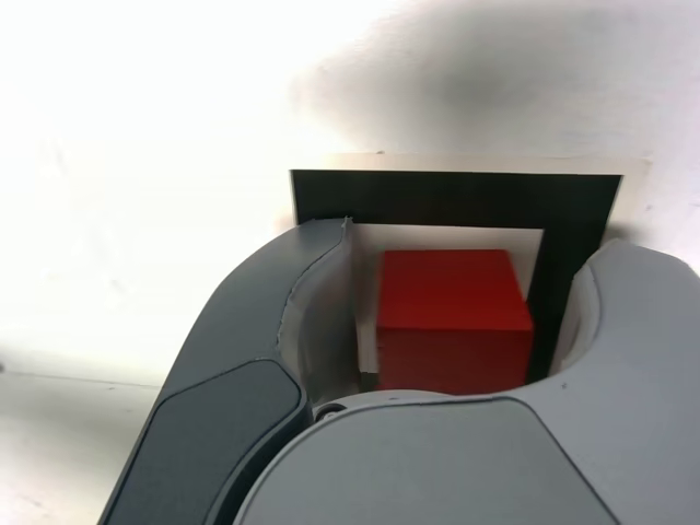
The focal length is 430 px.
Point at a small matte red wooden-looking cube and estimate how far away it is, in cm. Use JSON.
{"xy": [453, 319], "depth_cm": 11.2}
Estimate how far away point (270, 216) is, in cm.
14.4
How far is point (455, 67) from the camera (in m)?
0.112
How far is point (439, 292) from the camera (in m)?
0.121
